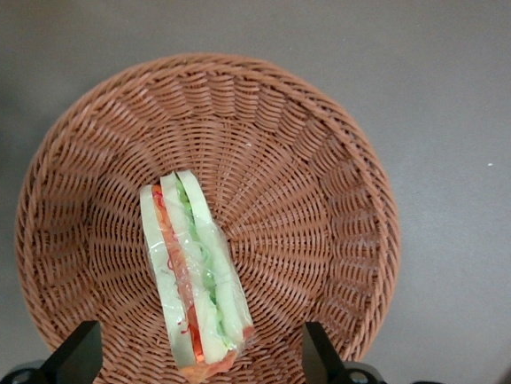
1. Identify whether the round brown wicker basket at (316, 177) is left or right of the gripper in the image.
right
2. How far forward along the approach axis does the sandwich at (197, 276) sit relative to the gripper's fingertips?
about 5.7 centimeters
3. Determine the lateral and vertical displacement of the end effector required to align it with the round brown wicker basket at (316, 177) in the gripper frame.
right: 8.6 centimeters / up: 6.4 centimeters
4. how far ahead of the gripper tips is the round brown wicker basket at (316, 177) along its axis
about 14.0 centimeters
